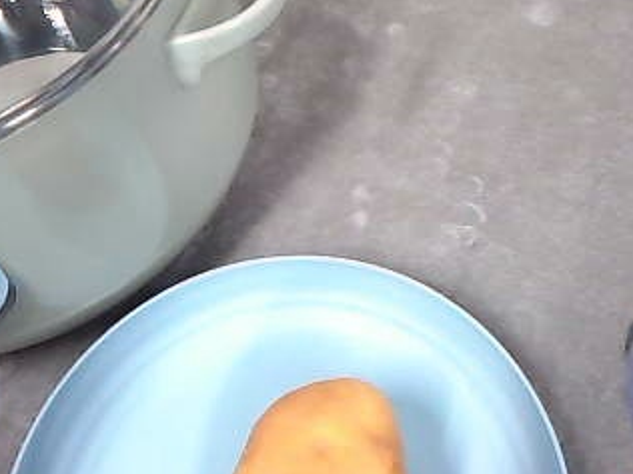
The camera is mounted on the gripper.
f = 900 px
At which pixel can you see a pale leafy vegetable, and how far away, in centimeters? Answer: Can't see any pale leafy vegetable.
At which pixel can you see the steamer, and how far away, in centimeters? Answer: (x=119, y=175), 32.5 cm
